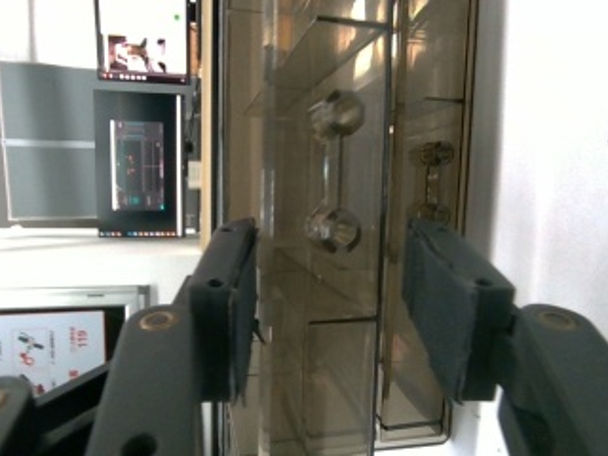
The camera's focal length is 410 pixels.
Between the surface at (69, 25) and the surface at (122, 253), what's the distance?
245.6 cm
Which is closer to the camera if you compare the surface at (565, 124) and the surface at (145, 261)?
the surface at (565, 124)
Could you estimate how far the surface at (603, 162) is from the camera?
12.3 cm
